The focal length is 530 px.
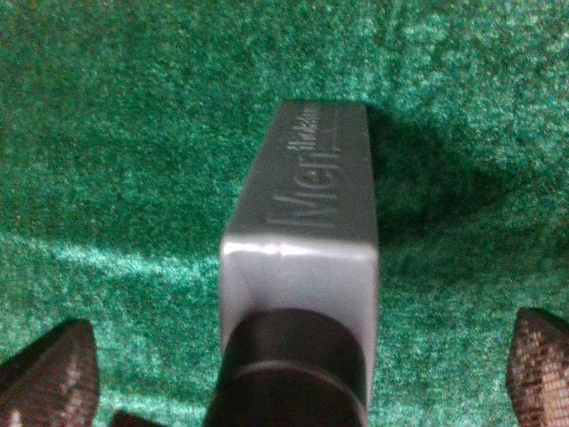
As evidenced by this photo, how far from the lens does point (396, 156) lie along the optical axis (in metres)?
0.203

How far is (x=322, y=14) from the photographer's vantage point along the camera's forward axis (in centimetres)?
18.3

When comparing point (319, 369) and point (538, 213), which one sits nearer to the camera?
point (319, 369)

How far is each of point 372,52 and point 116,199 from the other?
0.389ft

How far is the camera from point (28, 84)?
0.206 m

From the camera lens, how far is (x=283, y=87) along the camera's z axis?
0.196 meters

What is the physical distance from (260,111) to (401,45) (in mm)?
55

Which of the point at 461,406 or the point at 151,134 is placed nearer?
the point at 461,406

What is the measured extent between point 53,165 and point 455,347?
7.47 inches

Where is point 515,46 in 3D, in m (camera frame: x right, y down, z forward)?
(0.078, -0.057, 0.181)

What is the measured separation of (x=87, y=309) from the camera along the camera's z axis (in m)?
0.255

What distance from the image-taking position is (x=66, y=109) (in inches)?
8.22

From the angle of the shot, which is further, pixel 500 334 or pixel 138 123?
pixel 500 334

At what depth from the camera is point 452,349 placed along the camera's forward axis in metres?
0.099

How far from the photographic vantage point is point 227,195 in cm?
21.9

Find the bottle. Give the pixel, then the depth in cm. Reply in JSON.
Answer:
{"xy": [307, 187], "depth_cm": 12.8}

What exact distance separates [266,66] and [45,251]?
13.1 cm

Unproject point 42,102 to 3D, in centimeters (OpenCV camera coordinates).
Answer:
(-9.3, -4.4, 20.9)
